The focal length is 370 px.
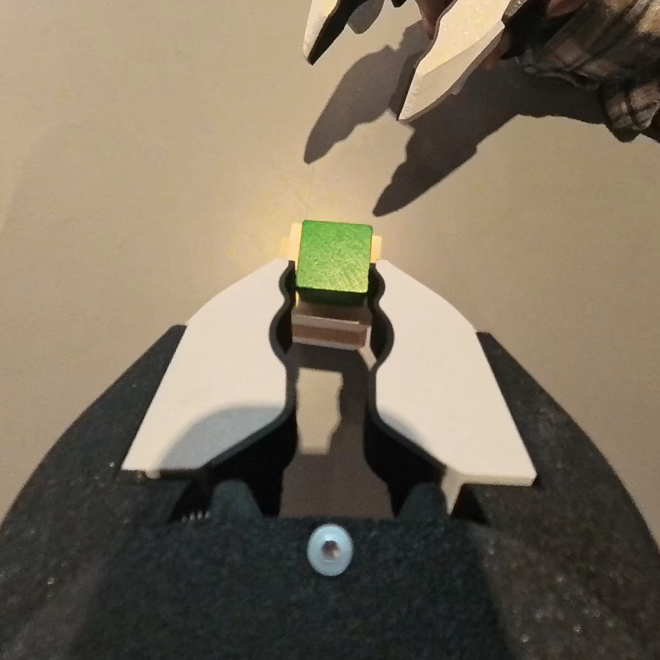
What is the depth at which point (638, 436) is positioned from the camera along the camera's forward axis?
24.8 cm

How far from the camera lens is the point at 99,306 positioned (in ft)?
0.762

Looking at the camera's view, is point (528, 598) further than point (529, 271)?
No

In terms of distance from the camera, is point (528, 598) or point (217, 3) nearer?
point (528, 598)

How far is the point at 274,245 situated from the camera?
24.3 cm

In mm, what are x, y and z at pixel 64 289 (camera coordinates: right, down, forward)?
(-164, -27, 232)

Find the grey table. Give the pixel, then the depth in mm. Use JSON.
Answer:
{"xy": [81, 135], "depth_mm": 240}

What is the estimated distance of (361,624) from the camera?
47 millimetres

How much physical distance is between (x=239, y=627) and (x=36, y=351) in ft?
0.808

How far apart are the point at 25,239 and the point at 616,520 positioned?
304 millimetres

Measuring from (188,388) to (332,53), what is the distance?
282 mm

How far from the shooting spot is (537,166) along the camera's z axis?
0.260 metres

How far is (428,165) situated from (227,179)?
0.462 feet

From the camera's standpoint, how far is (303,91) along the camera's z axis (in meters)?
0.253

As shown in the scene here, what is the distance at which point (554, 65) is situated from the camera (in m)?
0.241

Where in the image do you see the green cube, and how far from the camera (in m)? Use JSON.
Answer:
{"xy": [333, 262], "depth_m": 0.125}

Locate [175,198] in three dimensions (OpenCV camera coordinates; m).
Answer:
(-0.103, -0.088, 0.241)

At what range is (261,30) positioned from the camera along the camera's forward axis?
0.254 meters

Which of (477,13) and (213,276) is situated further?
(213,276)
